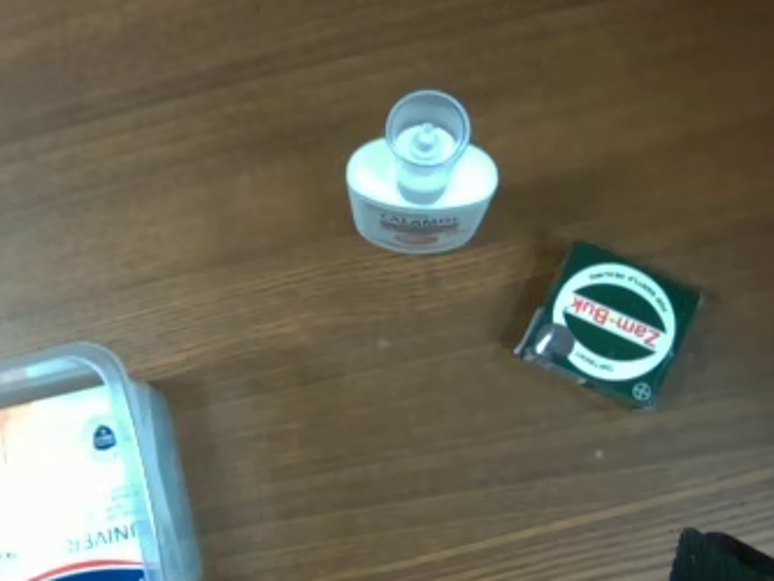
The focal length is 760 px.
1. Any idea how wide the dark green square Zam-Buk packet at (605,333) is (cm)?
6.5 cm
